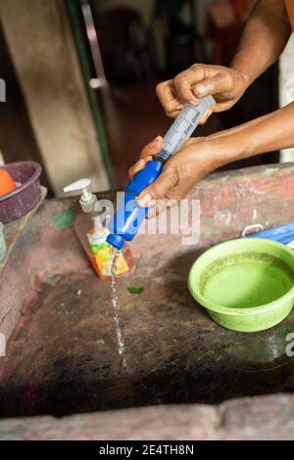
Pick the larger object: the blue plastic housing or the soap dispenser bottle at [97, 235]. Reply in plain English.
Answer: The soap dispenser bottle is bigger.
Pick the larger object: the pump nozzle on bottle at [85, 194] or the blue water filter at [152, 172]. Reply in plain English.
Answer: The blue water filter is bigger.
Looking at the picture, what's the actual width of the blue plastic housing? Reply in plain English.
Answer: Approximately 4.1 cm.
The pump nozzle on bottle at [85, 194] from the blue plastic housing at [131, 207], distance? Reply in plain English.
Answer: That's roughly 24.7 cm.
